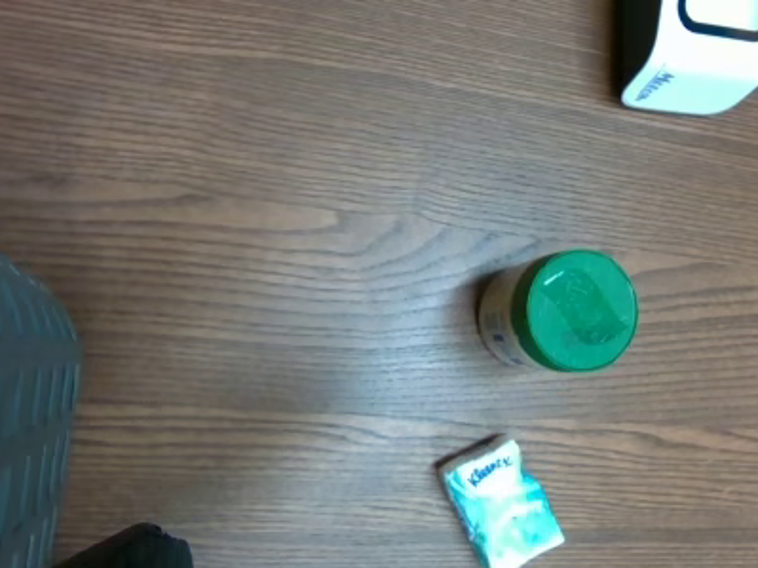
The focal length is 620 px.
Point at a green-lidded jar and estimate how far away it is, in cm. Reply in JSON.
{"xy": [561, 302], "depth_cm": 32.1}
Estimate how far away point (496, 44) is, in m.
0.403
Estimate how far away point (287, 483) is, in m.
0.366
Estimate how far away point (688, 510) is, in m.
0.441
